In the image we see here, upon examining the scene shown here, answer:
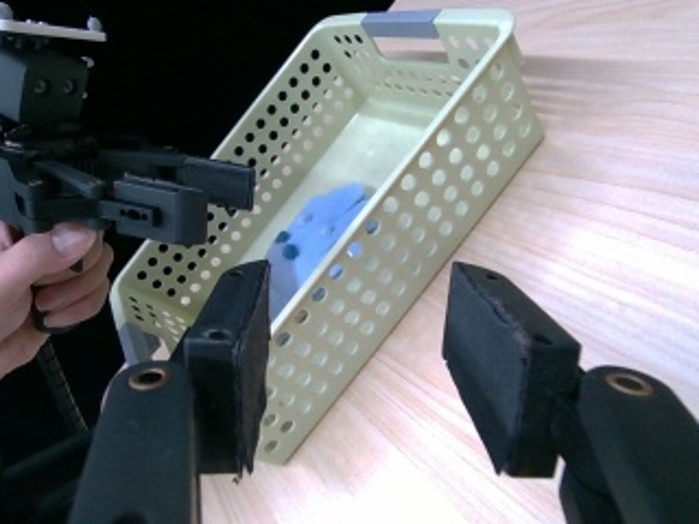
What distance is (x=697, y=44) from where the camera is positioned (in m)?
0.275

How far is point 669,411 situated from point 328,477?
0.240 m

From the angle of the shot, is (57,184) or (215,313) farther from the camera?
(57,184)

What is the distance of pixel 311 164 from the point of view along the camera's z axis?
437mm

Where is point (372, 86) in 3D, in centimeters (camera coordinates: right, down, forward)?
(1.9, -15.5, 42.0)

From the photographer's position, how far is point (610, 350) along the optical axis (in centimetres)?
22.2

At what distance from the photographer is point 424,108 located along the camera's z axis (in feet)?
1.254

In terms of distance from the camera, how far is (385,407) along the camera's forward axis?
275mm

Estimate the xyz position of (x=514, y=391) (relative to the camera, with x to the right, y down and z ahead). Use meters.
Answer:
(0.026, 0.020, 0.076)

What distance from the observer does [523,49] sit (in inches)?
14.03

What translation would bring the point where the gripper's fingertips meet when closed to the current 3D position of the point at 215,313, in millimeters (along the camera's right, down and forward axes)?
(-22, 0, -34)

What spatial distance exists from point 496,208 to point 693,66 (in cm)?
12.3

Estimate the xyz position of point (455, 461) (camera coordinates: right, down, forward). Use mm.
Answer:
(52, 98, 237)

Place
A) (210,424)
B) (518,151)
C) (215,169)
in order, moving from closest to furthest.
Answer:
(210,424), (215,169), (518,151)

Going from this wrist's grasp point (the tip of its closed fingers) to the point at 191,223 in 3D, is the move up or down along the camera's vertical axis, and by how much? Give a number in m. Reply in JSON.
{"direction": "up", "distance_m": 0.025}

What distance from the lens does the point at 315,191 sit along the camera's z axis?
1.377 ft

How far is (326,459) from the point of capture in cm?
28.0

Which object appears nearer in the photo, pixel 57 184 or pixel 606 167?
pixel 57 184

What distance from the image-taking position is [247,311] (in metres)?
0.080

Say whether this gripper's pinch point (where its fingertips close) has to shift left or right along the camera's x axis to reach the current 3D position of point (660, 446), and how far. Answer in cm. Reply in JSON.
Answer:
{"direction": "right", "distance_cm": 3.6}

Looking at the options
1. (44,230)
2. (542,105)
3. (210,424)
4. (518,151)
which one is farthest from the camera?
(542,105)

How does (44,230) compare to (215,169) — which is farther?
(215,169)

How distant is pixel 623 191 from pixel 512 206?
0.189ft

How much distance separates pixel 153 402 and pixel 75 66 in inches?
9.85

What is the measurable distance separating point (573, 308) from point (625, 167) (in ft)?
0.280

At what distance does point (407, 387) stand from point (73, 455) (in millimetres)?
227

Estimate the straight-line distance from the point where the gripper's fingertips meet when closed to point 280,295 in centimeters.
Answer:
23.3
